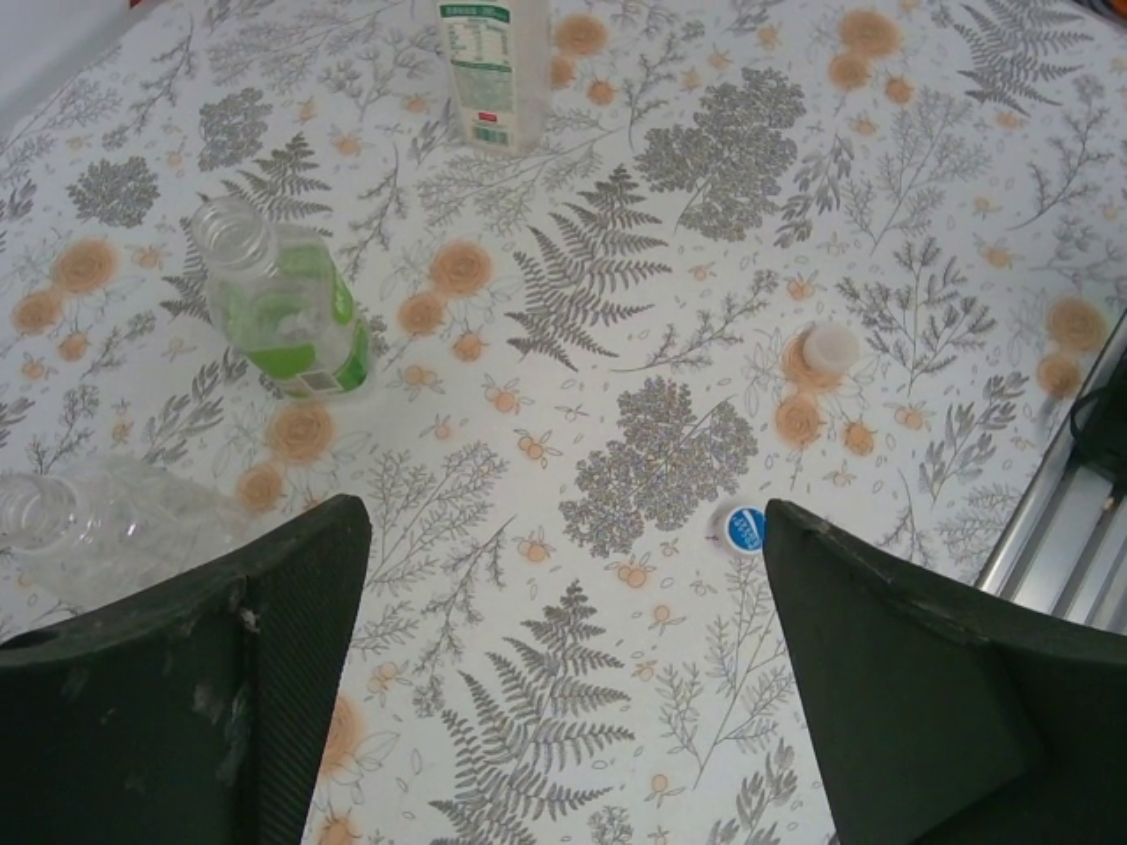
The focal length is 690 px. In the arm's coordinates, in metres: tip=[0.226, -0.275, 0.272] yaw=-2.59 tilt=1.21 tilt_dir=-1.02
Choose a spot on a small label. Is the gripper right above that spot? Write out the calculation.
Small label: at (745, 523)
Spot straight below the gripper: (563, 607)
Offset right in the image: about 0.105 m
Offset up in the image: about 0.046 m
Image right, in the arm's axes = (cos(yaw), sin(yaw)) = (cos(-2.59), sin(-2.59)) = (-0.852, -0.524)
Image up, in the arm's axes = (-sin(yaw), cos(yaw)) = (0.524, -0.852)
Move = offset right * image right + offset up * image up = 0.105 * (-0.852, -0.524) + 0.046 * (0.524, -0.852) = (-0.065, -0.094) m
Target = tip + move = (0.226, -0.275) + (-0.065, -0.094) = (0.161, -0.369) m
Length of the move = sqrt((-0.065)^2 + (-0.094)^2) = 0.114 m
Lined up (within 0.02 m)? 0.114 >= 0.02, so no
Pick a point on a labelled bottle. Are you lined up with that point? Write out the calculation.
Labelled bottle: at (495, 39)
Spot straight below the gripper: (563, 607)
Offset right in the image: about -0.040 m
Offset up in the image: about 0.305 m
Image right, in the arm's axes = (cos(yaw), sin(yaw)) = (cos(-2.59), sin(-2.59)) = (-0.852, -0.524)
Image up, in the arm's axes = (-sin(yaw), cos(yaw)) = (0.524, -0.852)
Move = offset right * image right + offset up * image up = -0.040 * (-0.852, -0.524) + 0.305 * (0.524, -0.852) = (0.194, -0.239) m
Target = tip + move = (0.226, -0.275) + (0.194, -0.239) = (0.420, -0.514) m
Length of the move = sqrt(0.194^2 + (-0.239)^2) = 0.308 m
Lined up (within 0.02 m)? 0.308 >= 0.02, so no
